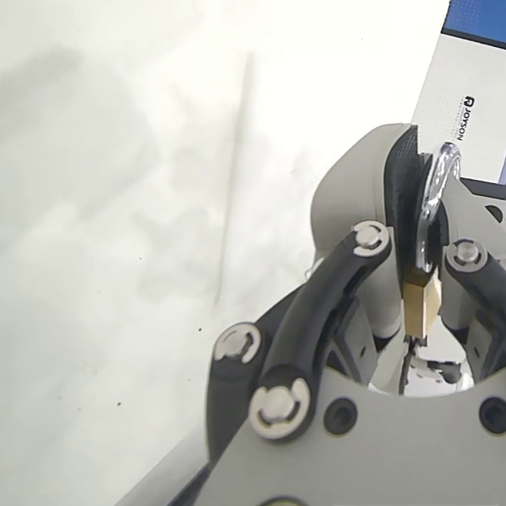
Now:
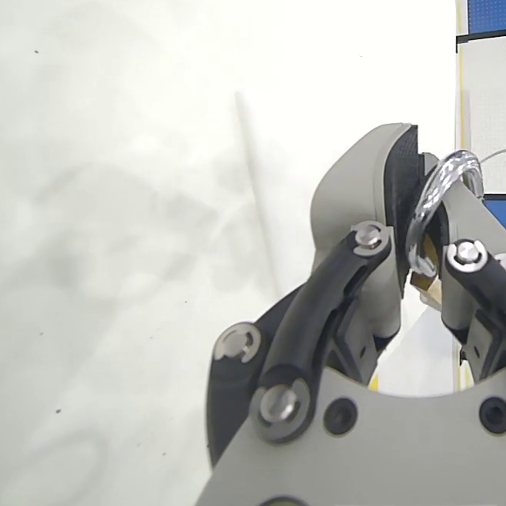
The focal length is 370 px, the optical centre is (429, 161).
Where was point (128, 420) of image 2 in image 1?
[52, 376]
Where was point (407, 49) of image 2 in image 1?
[397, 42]
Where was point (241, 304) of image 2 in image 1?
[185, 270]
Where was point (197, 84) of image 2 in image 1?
[214, 41]
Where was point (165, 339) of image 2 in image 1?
[108, 298]
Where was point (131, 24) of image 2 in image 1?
out of view
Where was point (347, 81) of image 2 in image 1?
[340, 63]
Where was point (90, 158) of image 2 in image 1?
[92, 100]
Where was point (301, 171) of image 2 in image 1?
[276, 144]
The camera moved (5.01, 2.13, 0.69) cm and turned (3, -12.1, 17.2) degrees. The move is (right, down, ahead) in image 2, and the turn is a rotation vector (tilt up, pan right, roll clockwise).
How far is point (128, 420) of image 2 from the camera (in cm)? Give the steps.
Match in image 1: (52, 376)
Lens distortion: too large to triangulate
Depth by eye ≈ 17.4 cm
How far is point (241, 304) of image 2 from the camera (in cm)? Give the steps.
Match in image 1: (185, 270)
Lens distortion: too large to triangulate
Depth by eye ≈ 24.5 cm
